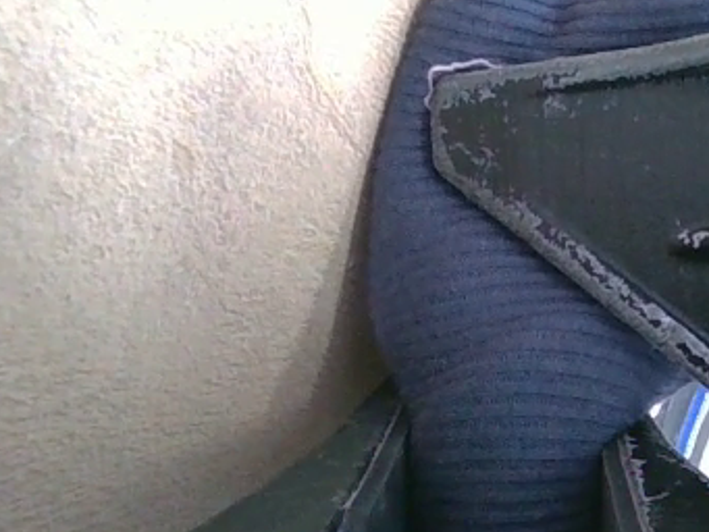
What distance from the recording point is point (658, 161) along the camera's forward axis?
0.096 metres

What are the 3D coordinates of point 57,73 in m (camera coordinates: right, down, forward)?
(-0.024, -0.016, 0.081)

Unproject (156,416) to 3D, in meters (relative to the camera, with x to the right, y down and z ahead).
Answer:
(-0.021, 0.017, 0.108)

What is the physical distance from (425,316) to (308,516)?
29 millimetres

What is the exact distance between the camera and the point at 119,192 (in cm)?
9.1

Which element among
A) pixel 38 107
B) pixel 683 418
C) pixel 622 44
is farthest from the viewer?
pixel 683 418

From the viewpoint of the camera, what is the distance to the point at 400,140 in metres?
0.113

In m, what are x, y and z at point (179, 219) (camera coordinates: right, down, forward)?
(-0.017, -0.005, 0.099)

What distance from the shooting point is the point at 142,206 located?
95 millimetres

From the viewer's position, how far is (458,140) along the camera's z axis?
108mm

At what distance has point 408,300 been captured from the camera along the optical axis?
11.0 centimetres

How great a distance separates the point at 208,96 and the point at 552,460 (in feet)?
0.181

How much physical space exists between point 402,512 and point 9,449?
1.61 inches

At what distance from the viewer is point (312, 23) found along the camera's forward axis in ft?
0.338

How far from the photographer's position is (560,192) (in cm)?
10.3

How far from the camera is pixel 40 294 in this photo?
8.9 cm

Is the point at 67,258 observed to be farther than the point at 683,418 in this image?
No

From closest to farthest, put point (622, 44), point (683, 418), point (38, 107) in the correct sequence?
1. point (38, 107)
2. point (622, 44)
3. point (683, 418)

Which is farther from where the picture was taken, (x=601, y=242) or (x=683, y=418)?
(x=683, y=418)

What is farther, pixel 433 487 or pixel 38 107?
pixel 433 487

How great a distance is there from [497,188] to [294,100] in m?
0.025

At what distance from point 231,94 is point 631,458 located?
59 millimetres

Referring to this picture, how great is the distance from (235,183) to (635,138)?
45 millimetres
